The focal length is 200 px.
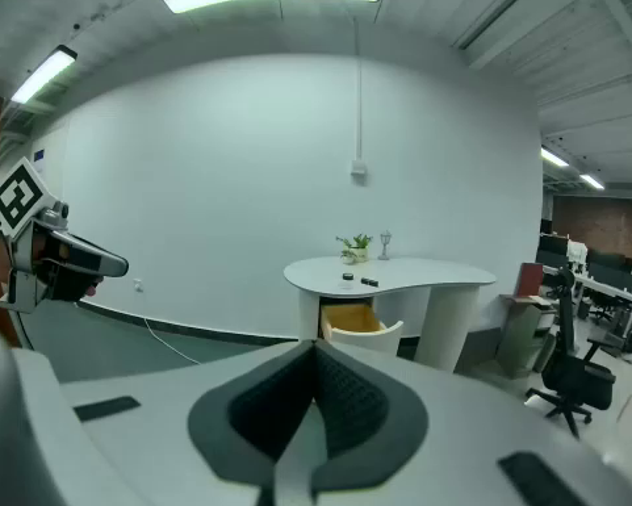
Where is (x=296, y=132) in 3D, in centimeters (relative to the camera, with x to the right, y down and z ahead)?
(-13.3, -81.1, 119.8)

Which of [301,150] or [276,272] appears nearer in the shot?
[301,150]

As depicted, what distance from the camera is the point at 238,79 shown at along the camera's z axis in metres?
1.11

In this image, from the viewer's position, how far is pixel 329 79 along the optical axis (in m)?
1.12

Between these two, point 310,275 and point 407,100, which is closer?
point 310,275

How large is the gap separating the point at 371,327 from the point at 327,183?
0.92 meters

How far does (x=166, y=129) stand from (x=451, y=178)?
2219 mm

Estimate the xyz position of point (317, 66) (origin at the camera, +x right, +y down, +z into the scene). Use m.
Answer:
(0.010, -1.339, 1.097)

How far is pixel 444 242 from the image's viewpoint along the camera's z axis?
53.24 inches

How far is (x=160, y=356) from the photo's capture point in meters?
1.18

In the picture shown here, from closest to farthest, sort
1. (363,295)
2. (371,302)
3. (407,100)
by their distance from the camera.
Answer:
(363,295)
(371,302)
(407,100)

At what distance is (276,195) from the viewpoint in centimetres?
128.2

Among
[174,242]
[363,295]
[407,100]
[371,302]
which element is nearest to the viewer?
[363,295]

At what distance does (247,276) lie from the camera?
139.7 cm

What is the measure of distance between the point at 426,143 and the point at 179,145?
1.82 meters

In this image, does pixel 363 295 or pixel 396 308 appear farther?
pixel 396 308

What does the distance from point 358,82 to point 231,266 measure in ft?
5.30

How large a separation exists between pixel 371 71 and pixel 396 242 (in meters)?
1.28

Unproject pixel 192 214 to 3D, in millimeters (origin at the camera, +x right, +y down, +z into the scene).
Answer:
(-906, -273, 1303)

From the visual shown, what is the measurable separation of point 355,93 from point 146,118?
1.68m

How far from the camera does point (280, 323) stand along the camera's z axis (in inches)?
58.00

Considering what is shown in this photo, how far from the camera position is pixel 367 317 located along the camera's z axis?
2.950 ft

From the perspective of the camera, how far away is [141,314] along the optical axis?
1479 mm
